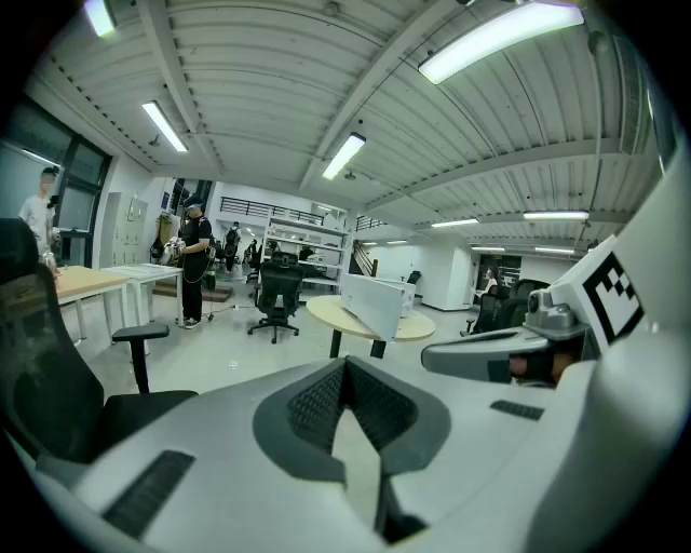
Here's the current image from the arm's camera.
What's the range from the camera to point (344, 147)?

Roughly 1.75 m.

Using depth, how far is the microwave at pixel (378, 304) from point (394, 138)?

They're about 2.36 m apart.

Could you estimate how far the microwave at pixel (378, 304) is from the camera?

Approximately 0.80 m.

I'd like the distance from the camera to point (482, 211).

The camera is 3.13 m from point (482, 211).

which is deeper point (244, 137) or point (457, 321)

That would be point (457, 321).

